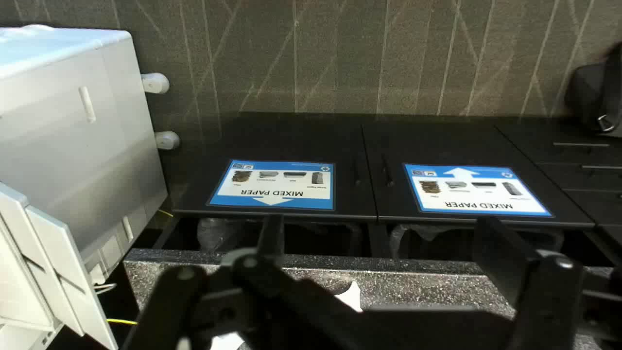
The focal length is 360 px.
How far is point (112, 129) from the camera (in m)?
1.126
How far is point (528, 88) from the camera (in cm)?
123.8
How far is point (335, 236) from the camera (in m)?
0.807
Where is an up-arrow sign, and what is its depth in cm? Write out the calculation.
Pixel: (460, 173)
Endpoints: (444, 172), (477, 172)
Apparent size = 477 - 444 = 33 px
Real size ≈ 8.4 cm
Distance = focal length · real size / apparent size = 360 · 8.4 / 33 = 91.6 cm
